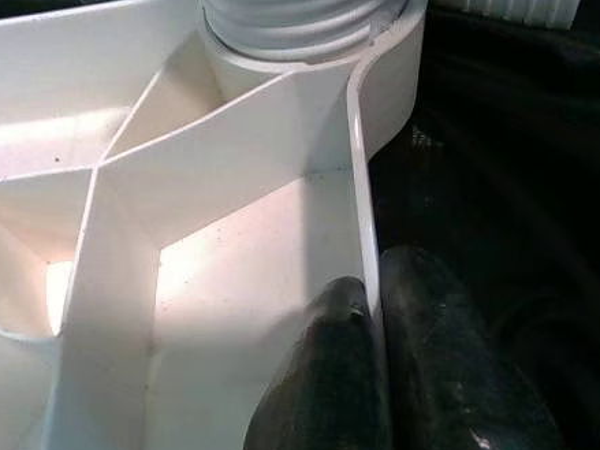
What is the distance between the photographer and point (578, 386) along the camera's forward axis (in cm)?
10.5

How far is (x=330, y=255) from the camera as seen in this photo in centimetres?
14.1

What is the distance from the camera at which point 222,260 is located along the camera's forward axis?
14.3 centimetres

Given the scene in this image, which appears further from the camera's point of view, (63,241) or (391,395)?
(63,241)

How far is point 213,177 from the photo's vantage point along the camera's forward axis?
141 millimetres

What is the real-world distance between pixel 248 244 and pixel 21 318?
0.057 m

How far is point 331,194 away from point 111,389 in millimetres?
72

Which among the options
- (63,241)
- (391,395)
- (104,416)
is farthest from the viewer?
(63,241)

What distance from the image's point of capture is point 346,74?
0.409 ft

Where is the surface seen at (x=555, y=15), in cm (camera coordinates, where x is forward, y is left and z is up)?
(14.8, -7.0, 5.7)

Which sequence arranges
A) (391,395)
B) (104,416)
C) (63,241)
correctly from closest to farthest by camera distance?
(391,395), (104,416), (63,241)

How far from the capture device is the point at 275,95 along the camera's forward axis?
12.5 centimetres

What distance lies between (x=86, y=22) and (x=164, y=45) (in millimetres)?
22

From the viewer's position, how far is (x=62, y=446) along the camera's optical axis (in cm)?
9.9

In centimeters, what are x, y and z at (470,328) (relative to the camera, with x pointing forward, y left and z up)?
(6.7, -2.1, -1.3)

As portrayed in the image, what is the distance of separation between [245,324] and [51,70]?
0.102 metres

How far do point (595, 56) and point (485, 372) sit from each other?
115mm

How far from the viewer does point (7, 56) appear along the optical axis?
0.545ft

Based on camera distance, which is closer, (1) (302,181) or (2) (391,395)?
(2) (391,395)

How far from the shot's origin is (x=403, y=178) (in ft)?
0.476

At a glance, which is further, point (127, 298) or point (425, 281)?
point (127, 298)

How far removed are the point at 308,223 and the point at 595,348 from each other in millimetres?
73

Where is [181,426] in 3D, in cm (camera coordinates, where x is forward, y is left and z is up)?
(12.1, 2.6, -4.4)
